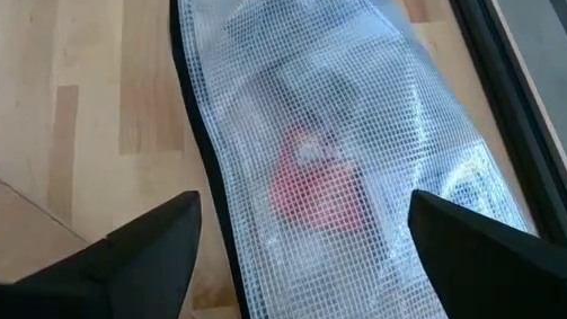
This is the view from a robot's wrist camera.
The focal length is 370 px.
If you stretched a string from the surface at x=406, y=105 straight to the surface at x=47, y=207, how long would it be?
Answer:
23.9 cm.
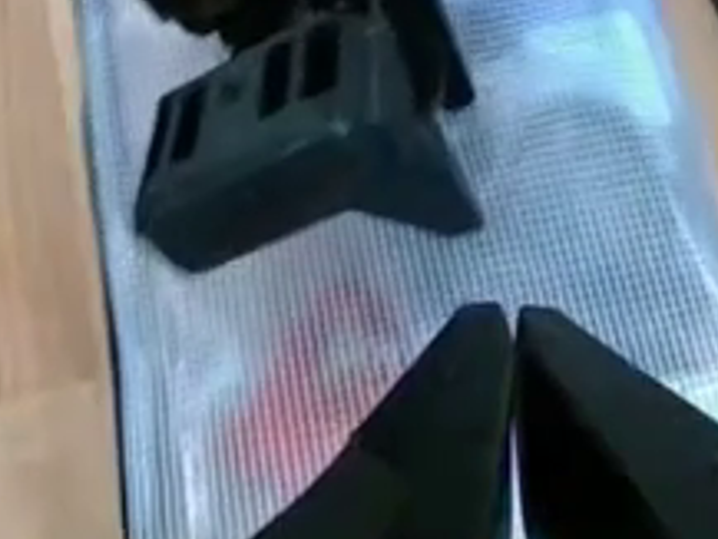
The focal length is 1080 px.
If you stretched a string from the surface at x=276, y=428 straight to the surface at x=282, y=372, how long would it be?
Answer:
1.6 cm.
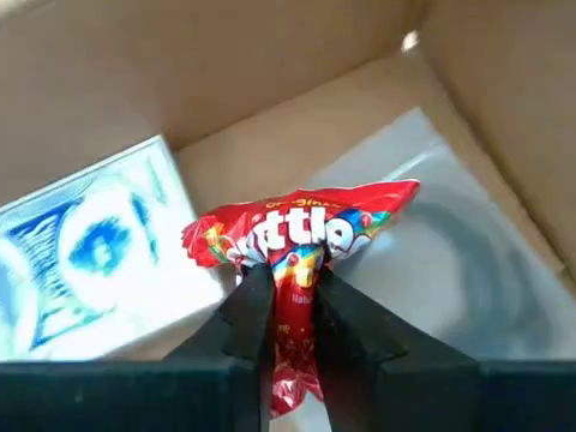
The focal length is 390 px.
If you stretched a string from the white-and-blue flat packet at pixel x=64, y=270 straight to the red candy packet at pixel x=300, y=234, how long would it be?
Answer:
9.1 cm.
